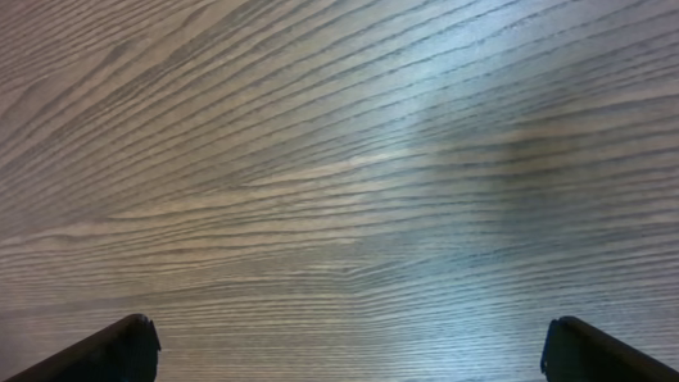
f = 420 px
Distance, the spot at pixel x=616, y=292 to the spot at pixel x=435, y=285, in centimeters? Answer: approx 10.3cm
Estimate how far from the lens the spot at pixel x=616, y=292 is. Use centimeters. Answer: 23.3cm or so.
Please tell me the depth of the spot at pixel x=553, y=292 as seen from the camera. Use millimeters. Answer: Around 245mm.
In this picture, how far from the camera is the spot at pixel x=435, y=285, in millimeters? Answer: Maybe 269mm.
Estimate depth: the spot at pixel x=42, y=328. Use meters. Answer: Somewhere near 0.432m.
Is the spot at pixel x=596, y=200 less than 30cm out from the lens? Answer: Yep.
